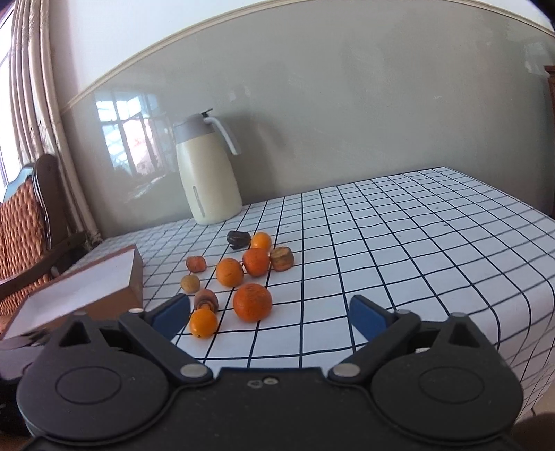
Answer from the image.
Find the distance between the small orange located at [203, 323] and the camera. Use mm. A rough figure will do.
Its depth is about 257 millimetres.
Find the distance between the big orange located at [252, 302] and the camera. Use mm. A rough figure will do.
Its depth is about 261 millimetres.
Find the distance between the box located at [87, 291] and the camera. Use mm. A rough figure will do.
Its depth is about 435 millimetres.
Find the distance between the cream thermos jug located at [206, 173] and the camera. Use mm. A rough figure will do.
Its depth is about 585 millimetres.
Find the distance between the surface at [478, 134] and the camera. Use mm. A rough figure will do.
Its depth is about 559 millimetres.
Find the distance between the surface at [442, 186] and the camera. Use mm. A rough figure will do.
Its depth is about 473 millimetres.
